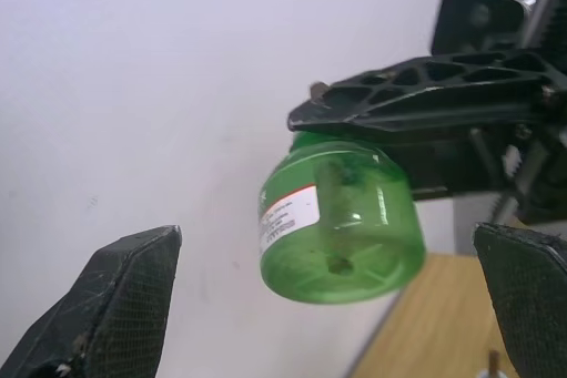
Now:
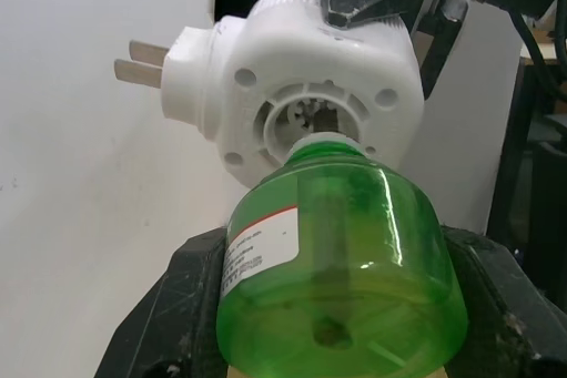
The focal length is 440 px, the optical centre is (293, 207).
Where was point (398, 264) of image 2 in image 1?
moved
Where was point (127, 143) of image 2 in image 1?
hidden
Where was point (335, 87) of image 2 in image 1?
moved
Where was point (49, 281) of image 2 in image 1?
[281, 297]
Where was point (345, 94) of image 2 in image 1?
moved
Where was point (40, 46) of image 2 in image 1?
[281, 98]
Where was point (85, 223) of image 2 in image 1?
hidden
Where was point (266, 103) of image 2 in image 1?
moved
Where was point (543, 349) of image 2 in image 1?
on the gripper
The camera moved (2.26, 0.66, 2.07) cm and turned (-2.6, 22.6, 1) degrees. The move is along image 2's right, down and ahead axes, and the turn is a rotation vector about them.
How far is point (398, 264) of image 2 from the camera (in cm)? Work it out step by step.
Match in image 1: it moved, so can't triangulate
Depth by eye: about 6.3 cm
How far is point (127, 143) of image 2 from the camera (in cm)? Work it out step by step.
Match in image 1: hidden, so can't triangulate
Depth by eye: about 34.4 cm
